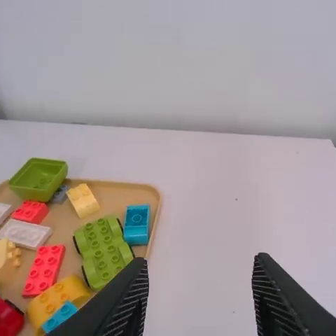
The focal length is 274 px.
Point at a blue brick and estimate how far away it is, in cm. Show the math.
Location: (136, 224)
Edge pixels: (136, 205), (136, 245)
Apparent span = 245 - 205 = 40 px
Real span ≈ 5.6 cm
Distance from the camera = focal length · real span / apparent span = 274 · 5.6 / 40 = 38.4 cm
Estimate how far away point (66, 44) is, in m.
0.501
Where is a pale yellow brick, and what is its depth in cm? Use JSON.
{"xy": [82, 199], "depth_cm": 40.2}
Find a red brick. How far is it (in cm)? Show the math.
Location: (43, 270)
Edge pixels: (36, 296), (53, 245)
Apparent span = √((53 - 36)² + (296 - 245)²) = 54 px
Real span ≈ 6.1 cm
Distance from the camera = focal length · real span / apparent span = 274 · 6.1 / 54 = 31.0 cm
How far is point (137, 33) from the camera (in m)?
0.477
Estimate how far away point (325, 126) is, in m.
0.567
